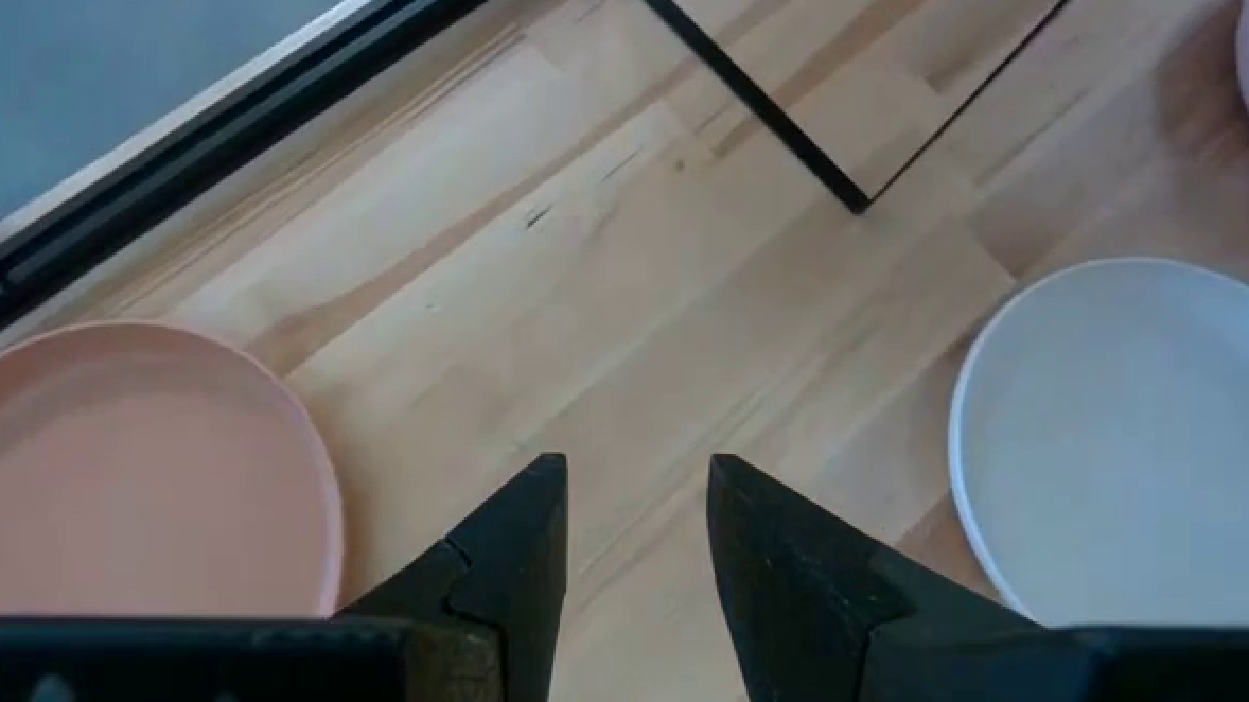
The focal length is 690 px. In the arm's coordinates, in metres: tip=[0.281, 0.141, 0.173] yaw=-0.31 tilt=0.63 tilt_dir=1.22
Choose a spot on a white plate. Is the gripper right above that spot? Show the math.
White plate: at (1103, 406)
Going straight down, the gripper lands at: (595, 537)
Error right in the picture ≈ 0.230 m
Error up in the picture ≈ 0.057 m
Picture right, in the arm's axes = (cos(yaw), sin(yaw)) = (cos(-0.31), sin(-0.31)) = (0.952, -0.305)
Picture up, in the arm's axes = (-sin(yaw), cos(yaw)) = (0.305, 0.952)
Move = error right · picture right + error up · picture up = 0.230 · (0.952, -0.305) + 0.057 · (0.305, 0.952) = (0.236, -0.016) m
New position = tip + move = (0.281, 0.141) + (0.236, -0.016) = (0.517, 0.125) m
Length of the move = √(0.236² + (-0.016)²) = 0.237 m
Lined up (within 0.02 m)? 0.237 ≥ 0.02, so no
